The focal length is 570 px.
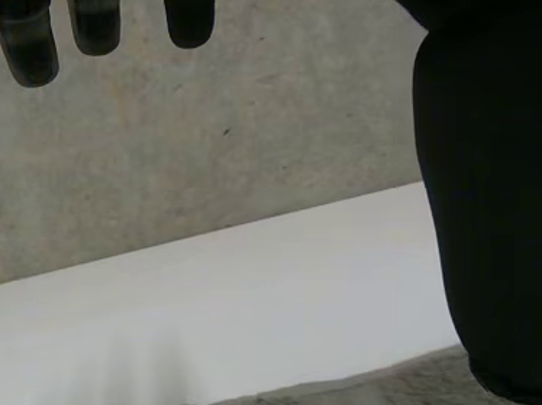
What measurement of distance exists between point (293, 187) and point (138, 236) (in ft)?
0.569

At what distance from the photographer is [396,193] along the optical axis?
0.623m

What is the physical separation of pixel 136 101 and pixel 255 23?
0.455ft

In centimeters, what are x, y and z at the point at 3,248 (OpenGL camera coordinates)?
(-27.8, -4.6, -56.4)

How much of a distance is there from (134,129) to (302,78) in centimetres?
17.7

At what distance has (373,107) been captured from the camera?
0.621 m

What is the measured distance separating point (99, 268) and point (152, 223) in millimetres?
73

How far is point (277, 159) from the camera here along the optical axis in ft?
2.002

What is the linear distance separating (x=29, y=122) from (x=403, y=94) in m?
0.383

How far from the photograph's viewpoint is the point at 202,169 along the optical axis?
59.4 centimetres

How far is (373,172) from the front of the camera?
2.089 ft

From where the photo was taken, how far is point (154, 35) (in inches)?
21.89

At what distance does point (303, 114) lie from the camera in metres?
0.606

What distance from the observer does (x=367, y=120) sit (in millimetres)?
623

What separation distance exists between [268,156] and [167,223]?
0.127 metres

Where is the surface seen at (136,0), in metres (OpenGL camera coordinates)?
(-0.127, 0.190, -0.547)

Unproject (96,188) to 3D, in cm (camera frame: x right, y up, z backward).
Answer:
(-18.0, 1.4, -57.4)

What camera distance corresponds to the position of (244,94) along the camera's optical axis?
0.588m
